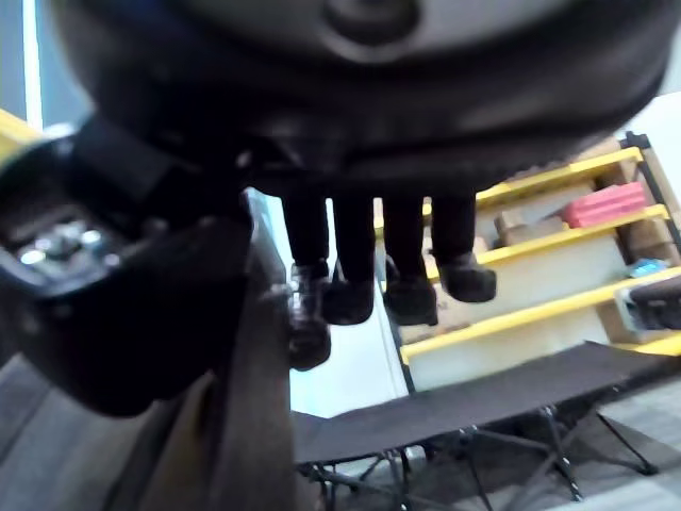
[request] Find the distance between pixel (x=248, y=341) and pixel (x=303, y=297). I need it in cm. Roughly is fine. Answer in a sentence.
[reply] From pixel (x=248, y=341) to pixel (x=303, y=297) it is 5 centimeters.
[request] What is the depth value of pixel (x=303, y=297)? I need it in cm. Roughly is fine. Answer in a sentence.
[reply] In camera coordinates, pixel (x=303, y=297) has a depth of 11 centimeters.
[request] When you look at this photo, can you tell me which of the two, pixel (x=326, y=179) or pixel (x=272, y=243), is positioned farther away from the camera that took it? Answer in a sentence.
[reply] Comparing pixel (x=272, y=243) and pixel (x=326, y=179), the more distant object is pixel (x=272, y=243).
